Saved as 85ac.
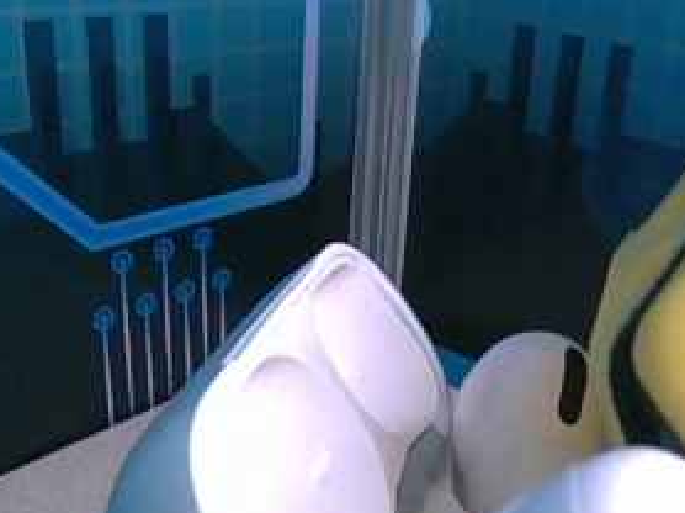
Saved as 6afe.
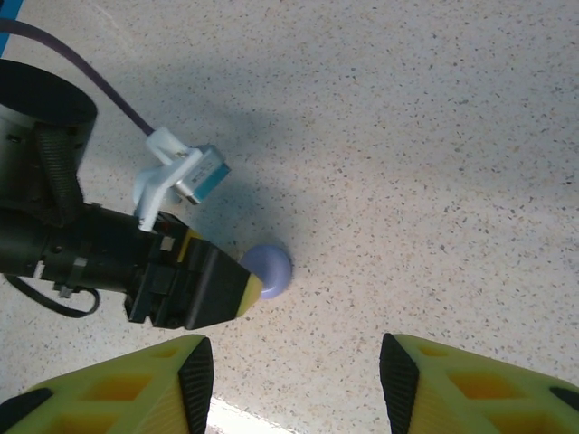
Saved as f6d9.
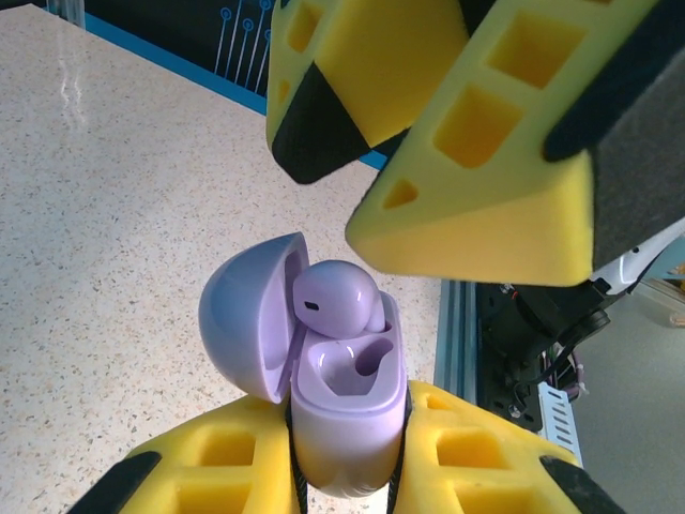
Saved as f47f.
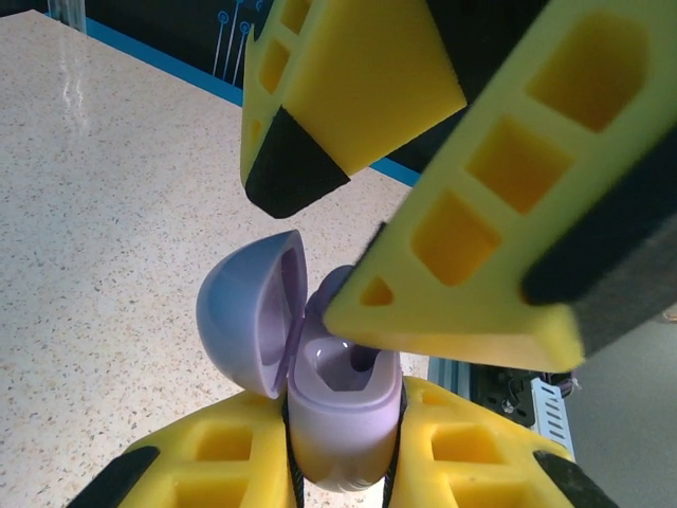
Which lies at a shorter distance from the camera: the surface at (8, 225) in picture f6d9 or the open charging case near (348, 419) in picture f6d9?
The open charging case near (348, 419) in picture f6d9, it seems.

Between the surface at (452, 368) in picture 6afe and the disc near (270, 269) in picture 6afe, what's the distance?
Looks like 24.6 centimetres.

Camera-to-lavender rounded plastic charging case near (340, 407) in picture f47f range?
The lavender rounded plastic charging case near (340, 407) in picture f47f sits about 6.4 centimetres away.

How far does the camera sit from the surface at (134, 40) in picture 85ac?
68.3 centimetres.

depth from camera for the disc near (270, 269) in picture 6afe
About 30.9 centimetres from the camera.

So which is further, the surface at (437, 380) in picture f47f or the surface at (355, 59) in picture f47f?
My answer is the surface at (437, 380) in picture f47f.

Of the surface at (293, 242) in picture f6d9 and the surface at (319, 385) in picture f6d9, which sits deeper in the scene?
That's the surface at (293, 242) in picture f6d9.

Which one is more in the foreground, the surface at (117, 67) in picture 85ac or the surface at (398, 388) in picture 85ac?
Should be the surface at (398, 388) in picture 85ac.

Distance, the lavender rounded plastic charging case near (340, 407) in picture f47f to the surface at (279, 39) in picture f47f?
Just about 7.3 centimetres.

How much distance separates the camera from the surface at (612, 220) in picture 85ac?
It's 76.1 centimetres away.

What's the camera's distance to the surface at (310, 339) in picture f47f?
Roughly 7.8 centimetres.

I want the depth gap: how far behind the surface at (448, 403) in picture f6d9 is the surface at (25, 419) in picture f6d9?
Roughly 19.9 centimetres.

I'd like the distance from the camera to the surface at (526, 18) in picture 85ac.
Estimated at 77.0 centimetres.

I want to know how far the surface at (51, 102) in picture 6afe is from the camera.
17.9 centimetres from the camera.

